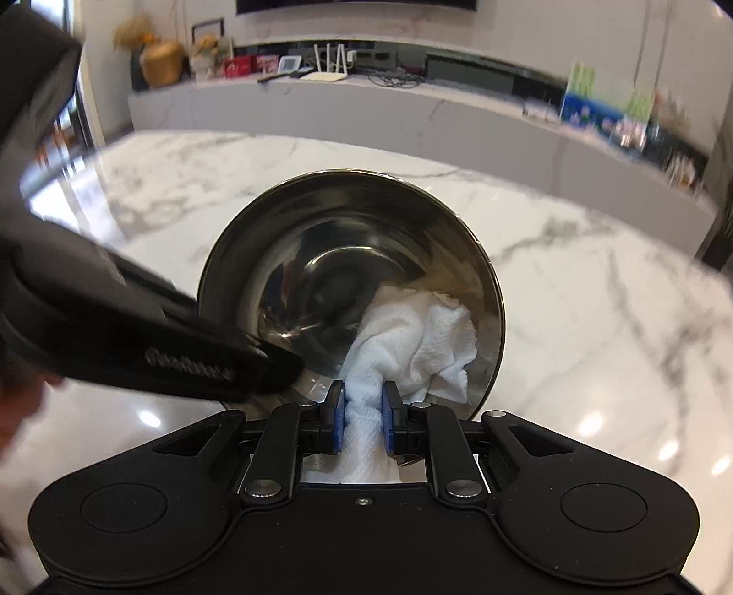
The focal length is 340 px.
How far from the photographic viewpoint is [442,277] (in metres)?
0.132

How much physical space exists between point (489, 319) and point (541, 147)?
4.113 ft

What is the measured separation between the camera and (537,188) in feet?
3.800

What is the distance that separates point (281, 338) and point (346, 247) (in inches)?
1.88

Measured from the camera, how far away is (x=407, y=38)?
1145mm

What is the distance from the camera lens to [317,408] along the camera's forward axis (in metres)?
0.104

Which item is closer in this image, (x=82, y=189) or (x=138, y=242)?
(x=138, y=242)

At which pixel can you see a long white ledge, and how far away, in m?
(366, 101), 1.206 m

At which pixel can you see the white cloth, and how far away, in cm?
[412, 339], 13.6 cm

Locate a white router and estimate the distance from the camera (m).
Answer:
[327, 62], 1.295 m

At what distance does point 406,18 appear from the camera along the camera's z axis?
42.33 inches

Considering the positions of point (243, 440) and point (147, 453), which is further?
point (243, 440)

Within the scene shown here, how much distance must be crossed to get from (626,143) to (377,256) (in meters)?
1.406

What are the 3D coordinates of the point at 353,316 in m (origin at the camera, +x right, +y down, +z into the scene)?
(-0.005, 0.003, 0.147)

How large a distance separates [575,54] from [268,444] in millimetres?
1584

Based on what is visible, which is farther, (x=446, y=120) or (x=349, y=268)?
(x=446, y=120)

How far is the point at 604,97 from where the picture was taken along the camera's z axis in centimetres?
92.8

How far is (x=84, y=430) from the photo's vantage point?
6.25 inches

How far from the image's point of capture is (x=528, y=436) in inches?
3.01

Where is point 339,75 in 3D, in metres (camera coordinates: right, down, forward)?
(-0.112, -1.032, 1.263)
